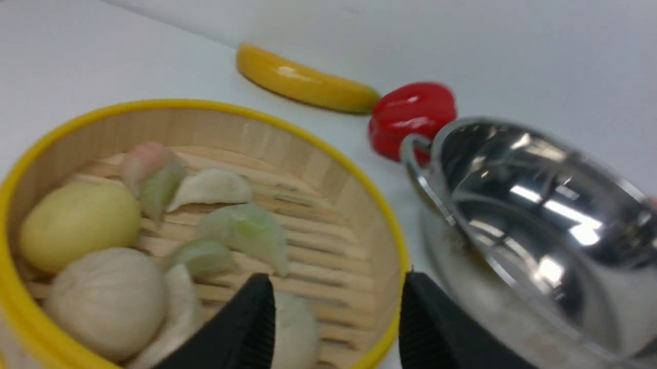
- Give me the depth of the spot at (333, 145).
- 46.5 cm.
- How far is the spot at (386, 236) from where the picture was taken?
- 30.8 cm.
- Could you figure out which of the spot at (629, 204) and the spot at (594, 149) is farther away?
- The spot at (594, 149).
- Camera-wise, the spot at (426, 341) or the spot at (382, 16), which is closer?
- The spot at (426, 341).
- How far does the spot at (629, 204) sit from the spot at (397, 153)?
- 23.9 cm.
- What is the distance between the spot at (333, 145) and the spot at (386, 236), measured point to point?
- 17.8 cm.
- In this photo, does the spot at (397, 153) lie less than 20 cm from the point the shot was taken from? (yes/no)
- No.
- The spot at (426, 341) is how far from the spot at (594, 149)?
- 62.0 cm.
